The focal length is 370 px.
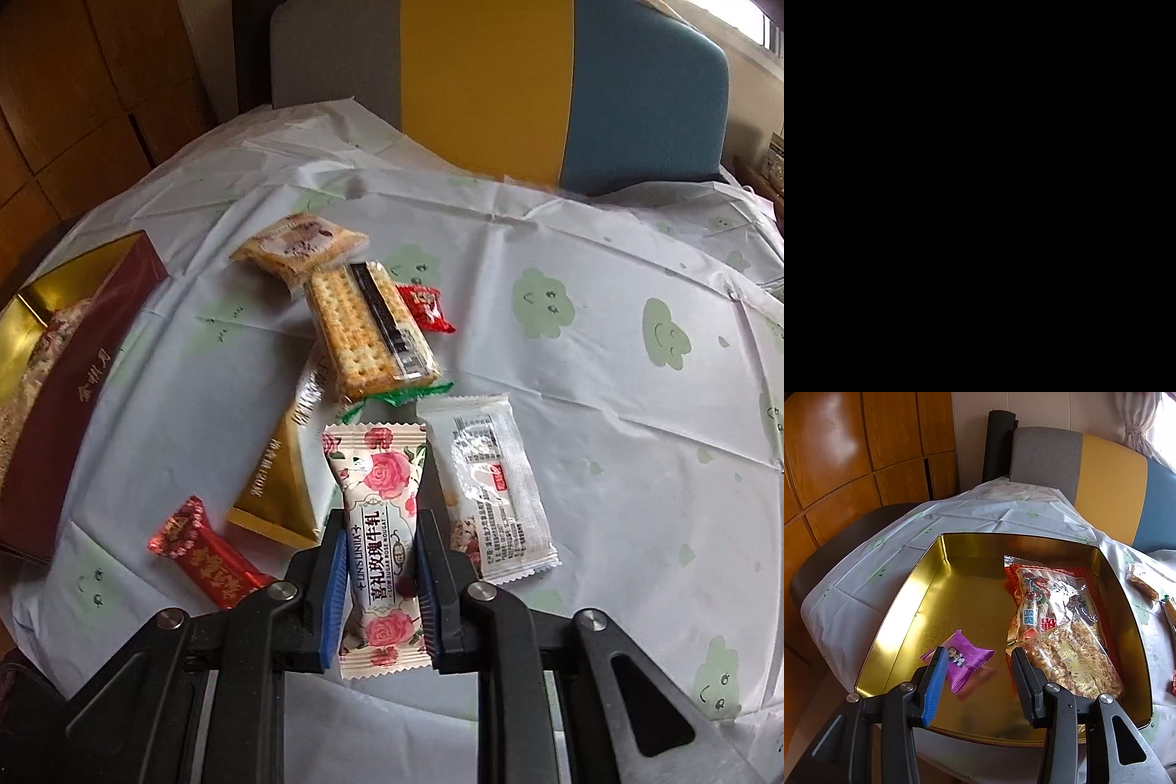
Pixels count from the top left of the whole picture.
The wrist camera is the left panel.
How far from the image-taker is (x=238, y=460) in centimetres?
17.6

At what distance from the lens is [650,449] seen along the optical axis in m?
0.167

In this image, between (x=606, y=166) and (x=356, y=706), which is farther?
(x=606, y=166)

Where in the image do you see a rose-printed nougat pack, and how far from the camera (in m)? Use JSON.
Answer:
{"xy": [380, 501], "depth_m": 0.101}

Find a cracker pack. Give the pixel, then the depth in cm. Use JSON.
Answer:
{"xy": [370, 332], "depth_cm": 18.5}

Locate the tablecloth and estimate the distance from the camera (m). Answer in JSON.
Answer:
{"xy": [630, 362], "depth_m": 0.199}

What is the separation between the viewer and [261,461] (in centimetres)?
16.1

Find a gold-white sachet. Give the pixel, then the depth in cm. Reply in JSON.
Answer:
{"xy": [280, 483], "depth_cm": 15.7}

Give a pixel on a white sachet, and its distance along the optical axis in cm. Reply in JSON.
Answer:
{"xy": [491, 483], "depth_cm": 15.4}

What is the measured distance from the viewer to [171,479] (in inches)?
6.70

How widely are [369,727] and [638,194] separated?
2.918 feet

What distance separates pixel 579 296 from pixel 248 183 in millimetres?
362

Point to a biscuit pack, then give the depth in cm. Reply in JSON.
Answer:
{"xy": [299, 242], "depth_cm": 23.7}

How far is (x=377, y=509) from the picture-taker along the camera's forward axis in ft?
0.330

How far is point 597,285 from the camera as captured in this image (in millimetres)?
235

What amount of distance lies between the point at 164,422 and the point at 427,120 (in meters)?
0.829

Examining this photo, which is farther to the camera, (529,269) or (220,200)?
(220,200)

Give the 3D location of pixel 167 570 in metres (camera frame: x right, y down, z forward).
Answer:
(-0.111, 0.086, 0.143)

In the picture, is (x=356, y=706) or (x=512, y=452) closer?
(x=356, y=706)

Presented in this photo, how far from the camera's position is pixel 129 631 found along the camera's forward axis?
122mm

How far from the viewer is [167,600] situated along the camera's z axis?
0.134m

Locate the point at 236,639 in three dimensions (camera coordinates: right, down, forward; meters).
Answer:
(-0.031, 0.048, 0.056)

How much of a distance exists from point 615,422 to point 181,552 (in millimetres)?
229
